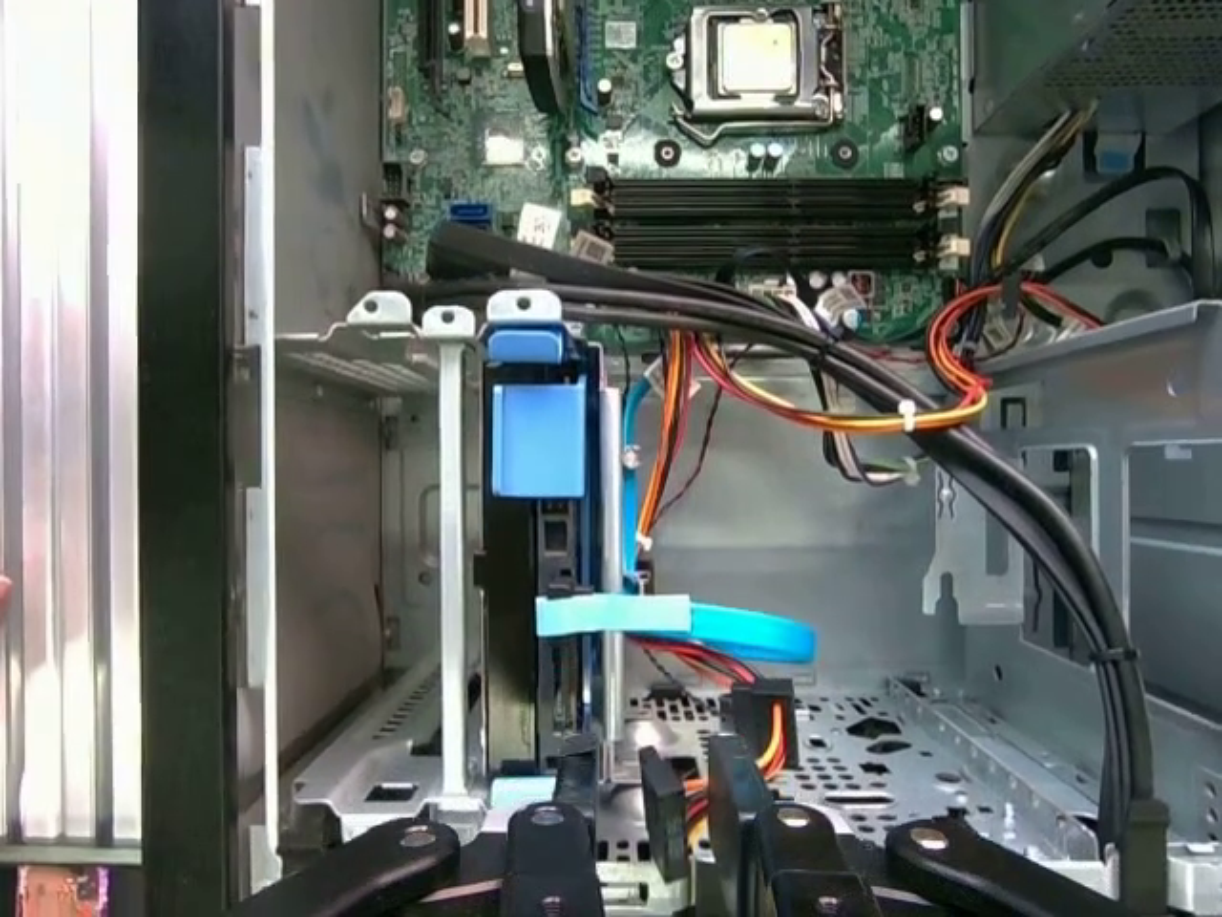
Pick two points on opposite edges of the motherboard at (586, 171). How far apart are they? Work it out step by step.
Real span ≈ 24.0 cm
Endpoints: (384, 171), (959, 171)
Apparent span = 959 - 384 = 575 px
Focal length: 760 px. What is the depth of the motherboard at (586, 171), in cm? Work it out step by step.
Distance = focal length * real span / apparent span = 760 * 24.0 / 575 = 31.7 cm
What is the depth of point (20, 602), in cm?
33.3
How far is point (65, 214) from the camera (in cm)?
33.3
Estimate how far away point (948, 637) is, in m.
0.332
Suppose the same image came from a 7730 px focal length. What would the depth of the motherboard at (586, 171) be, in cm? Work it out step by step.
Distance = focal length * real span / apparent span = 7730 * 24.0 / 575 = 322.6 cm
